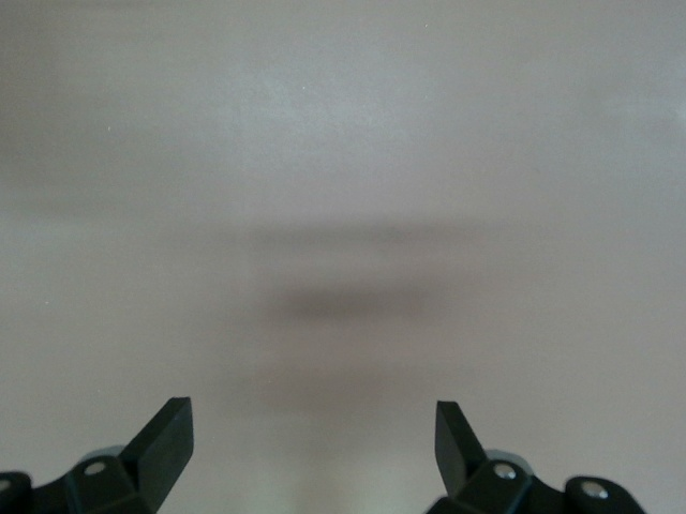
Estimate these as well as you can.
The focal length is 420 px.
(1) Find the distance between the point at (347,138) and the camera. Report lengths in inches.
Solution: roughly 20.1 inches
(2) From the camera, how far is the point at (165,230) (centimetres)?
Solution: roughly 52.9 centimetres
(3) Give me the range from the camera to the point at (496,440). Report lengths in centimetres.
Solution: roughly 61.5 centimetres
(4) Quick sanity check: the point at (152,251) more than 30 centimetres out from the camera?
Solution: yep
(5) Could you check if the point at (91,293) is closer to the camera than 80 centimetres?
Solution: yep
